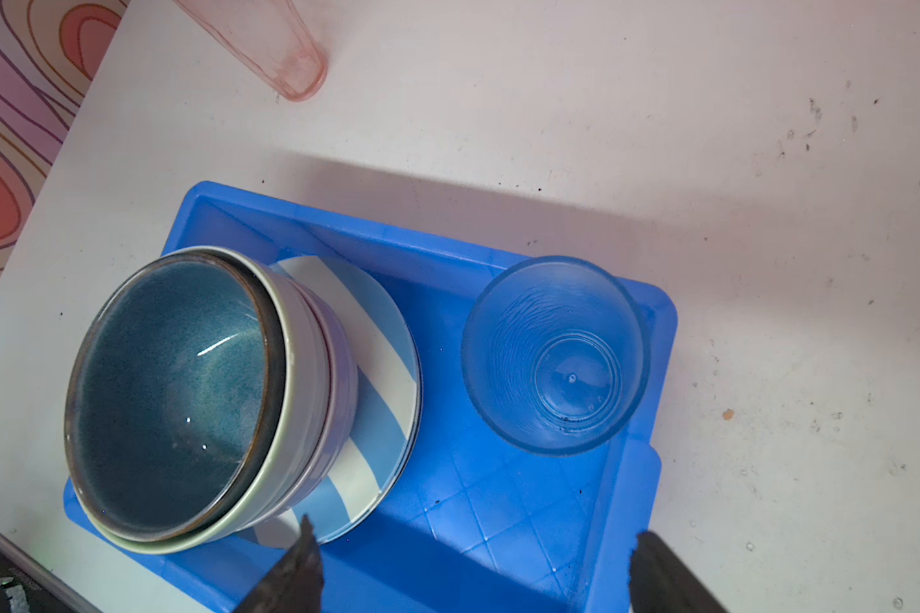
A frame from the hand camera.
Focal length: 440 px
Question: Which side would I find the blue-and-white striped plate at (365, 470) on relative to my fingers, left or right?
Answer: left

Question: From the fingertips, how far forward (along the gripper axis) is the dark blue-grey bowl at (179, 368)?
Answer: approximately 18.4 cm

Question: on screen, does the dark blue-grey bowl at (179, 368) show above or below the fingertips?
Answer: above

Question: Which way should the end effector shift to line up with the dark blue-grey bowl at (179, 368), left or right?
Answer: left

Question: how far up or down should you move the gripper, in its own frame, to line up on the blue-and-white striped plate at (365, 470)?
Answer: down: 14.7 cm

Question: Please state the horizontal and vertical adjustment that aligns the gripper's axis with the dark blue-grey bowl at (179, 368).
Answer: left: 19.5 cm and down: 7.8 cm

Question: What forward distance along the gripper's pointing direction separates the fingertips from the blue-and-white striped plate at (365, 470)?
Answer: approximately 16.5 cm

